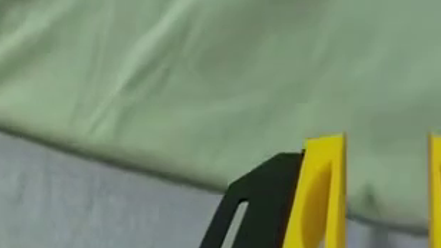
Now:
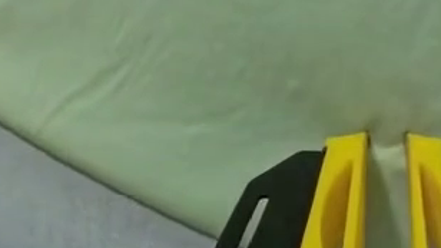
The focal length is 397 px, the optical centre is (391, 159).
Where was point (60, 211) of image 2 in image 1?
out of view
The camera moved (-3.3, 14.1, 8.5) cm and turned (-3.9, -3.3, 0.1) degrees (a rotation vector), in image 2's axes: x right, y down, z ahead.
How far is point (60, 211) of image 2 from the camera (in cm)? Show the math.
Match in image 1: out of view, so can't triangulate
Depth by eye ≈ 25.3 cm
